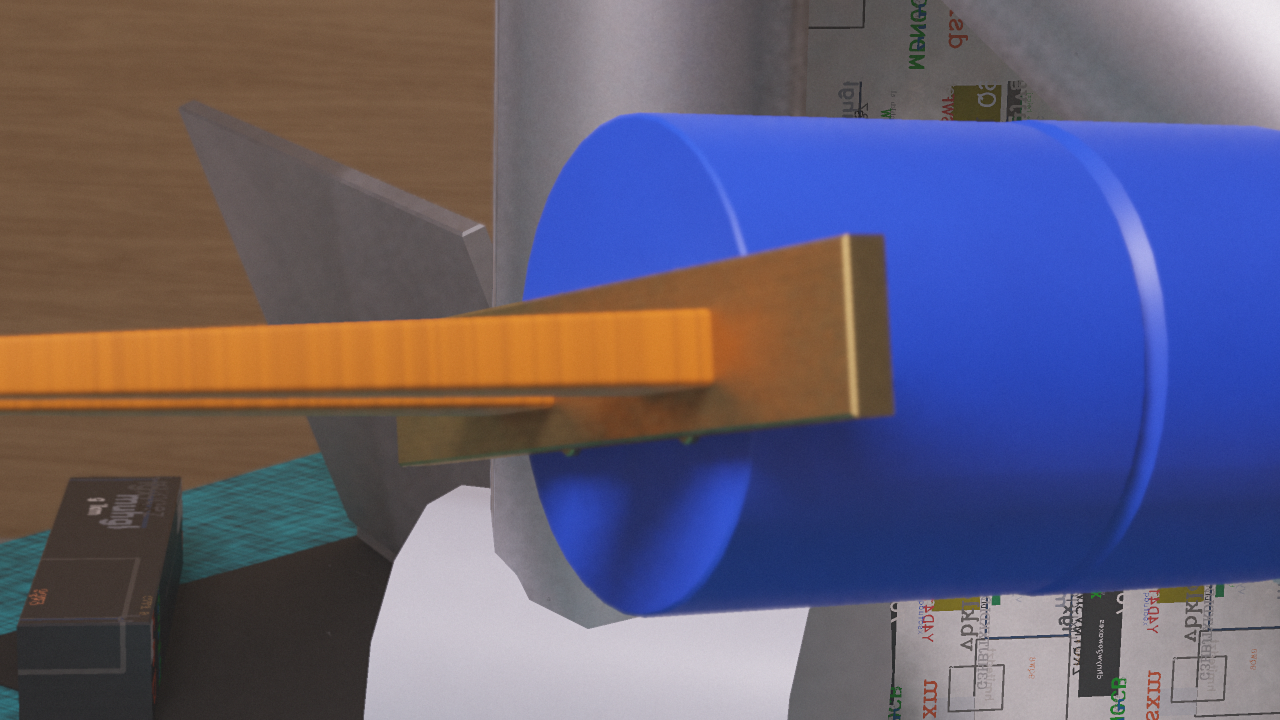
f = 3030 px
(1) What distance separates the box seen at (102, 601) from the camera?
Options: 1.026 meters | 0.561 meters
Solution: 1.026 meters
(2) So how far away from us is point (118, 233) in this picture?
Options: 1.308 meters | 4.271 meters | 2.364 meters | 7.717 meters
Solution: 4.271 meters
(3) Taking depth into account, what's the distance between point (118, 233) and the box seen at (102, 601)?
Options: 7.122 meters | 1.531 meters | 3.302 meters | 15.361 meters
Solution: 3.302 meters
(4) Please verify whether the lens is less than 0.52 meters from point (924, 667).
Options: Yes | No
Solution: No
